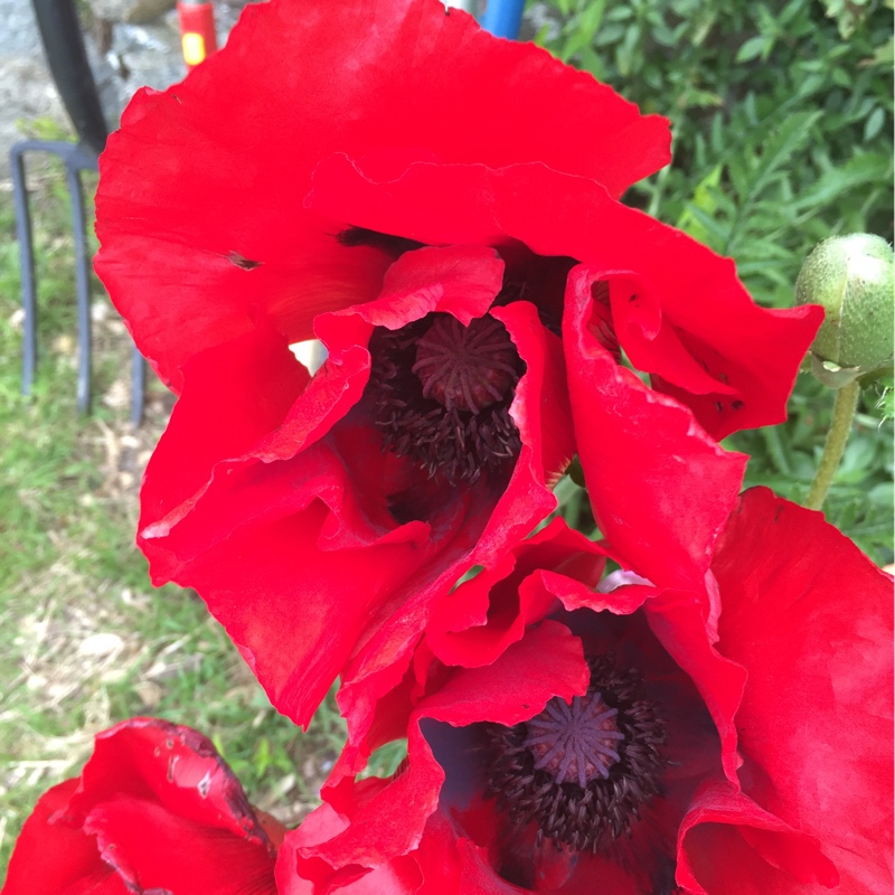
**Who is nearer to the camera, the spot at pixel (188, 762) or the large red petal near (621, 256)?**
The large red petal near (621, 256).

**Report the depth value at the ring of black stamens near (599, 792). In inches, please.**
Roughly 14.1 inches.

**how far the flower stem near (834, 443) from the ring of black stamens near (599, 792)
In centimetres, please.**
Roughly 11.7 centimetres.

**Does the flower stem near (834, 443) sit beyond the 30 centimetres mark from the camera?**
Yes.

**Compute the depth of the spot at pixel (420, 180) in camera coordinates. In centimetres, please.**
Roughly 29.4 centimetres.

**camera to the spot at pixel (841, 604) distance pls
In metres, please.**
Roughly 0.310 metres.

